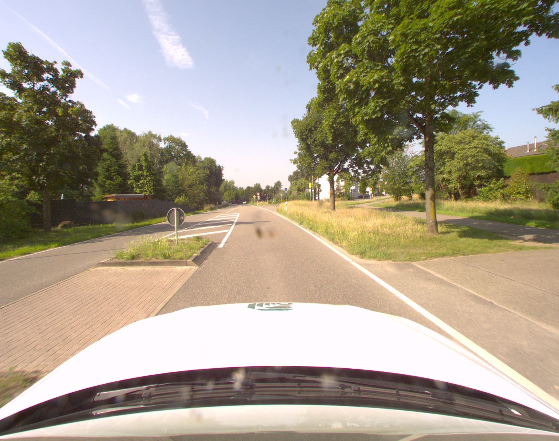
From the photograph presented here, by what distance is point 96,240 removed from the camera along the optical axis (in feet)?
33.9

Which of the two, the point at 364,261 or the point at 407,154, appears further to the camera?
the point at 407,154

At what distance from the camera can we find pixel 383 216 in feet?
40.0

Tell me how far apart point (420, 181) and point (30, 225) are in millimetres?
33181

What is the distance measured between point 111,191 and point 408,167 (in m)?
33.3

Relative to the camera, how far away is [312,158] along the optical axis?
69.6 ft

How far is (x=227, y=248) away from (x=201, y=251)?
3.44 ft

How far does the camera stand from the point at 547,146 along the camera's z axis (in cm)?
1594

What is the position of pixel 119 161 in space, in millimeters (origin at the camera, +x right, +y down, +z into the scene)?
(-16867, -6123, 27877)

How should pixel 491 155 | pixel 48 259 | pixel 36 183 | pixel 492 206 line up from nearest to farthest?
pixel 48 259, pixel 36 183, pixel 492 206, pixel 491 155

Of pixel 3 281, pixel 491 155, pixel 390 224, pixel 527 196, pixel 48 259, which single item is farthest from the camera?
pixel 491 155

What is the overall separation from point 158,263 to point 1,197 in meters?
9.15

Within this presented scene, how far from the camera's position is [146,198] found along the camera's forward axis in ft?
80.5

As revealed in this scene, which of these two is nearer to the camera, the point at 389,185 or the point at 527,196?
the point at 527,196

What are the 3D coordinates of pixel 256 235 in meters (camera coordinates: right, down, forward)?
(-0.91, 0.53, 10.57)

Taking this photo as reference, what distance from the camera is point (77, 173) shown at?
14.5 meters

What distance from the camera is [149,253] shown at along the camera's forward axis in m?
6.52

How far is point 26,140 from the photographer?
1178cm

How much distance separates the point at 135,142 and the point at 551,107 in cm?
5525

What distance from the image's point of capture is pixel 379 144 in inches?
270

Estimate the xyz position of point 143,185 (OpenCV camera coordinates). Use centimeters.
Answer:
(-1433, -361, 2814)

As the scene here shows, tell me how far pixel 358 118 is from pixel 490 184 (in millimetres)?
21584

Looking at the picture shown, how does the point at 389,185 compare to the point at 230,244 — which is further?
the point at 389,185
